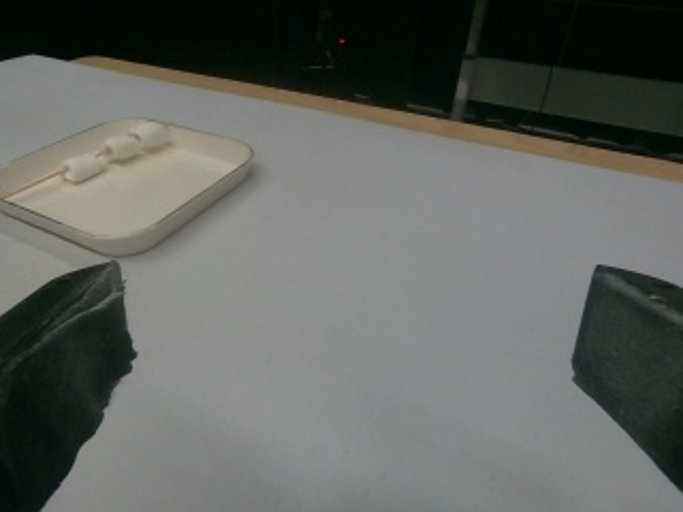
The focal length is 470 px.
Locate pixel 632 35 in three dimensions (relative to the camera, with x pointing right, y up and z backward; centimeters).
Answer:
(85.6, 65.3, -143.7)

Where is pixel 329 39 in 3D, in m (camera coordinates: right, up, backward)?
(-0.050, 0.881, -1.882)

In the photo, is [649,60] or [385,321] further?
[649,60]

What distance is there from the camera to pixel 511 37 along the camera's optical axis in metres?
1.573

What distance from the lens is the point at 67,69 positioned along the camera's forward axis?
561 mm

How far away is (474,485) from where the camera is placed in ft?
0.566

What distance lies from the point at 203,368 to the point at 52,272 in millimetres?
118

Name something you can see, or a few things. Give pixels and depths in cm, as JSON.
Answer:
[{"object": "skewer", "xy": [107, 154], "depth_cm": 36.4}, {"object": "tray", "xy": [171, 218], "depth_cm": 27.2}]

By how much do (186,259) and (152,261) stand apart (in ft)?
0.065

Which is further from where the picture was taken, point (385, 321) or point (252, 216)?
point (252, 216)

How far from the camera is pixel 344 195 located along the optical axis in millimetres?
337

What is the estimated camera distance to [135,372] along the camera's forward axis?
0.200 m

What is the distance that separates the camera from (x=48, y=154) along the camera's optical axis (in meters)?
0.336

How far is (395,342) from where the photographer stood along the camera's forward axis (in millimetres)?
226

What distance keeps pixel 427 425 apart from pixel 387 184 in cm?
20.3

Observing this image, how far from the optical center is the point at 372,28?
5.781ft

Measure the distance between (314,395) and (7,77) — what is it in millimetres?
583

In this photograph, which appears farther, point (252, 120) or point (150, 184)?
point (252, 120)
